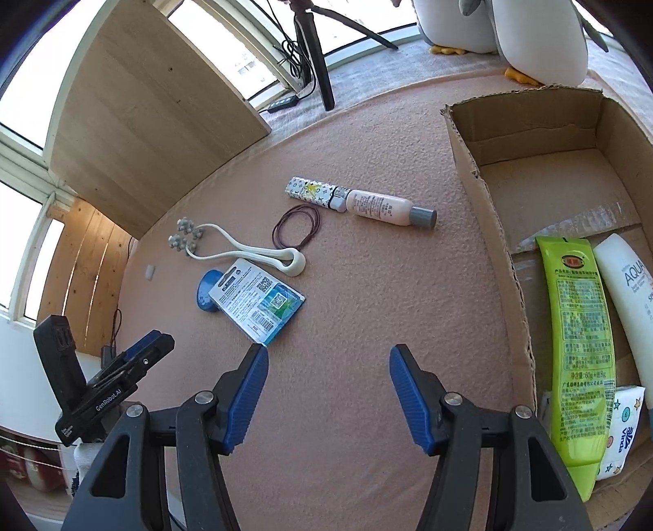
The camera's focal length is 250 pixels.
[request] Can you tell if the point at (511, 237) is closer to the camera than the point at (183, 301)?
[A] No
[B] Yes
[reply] [B]
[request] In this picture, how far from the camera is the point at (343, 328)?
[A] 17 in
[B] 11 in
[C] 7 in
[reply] [C]
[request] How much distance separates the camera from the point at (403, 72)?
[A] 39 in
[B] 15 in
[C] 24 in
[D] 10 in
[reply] [D]
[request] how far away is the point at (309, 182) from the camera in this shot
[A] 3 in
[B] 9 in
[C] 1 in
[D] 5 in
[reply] [B]
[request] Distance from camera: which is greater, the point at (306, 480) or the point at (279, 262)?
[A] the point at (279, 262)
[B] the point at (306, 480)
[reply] [A]
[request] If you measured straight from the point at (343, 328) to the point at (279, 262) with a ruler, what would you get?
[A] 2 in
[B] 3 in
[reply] [B]
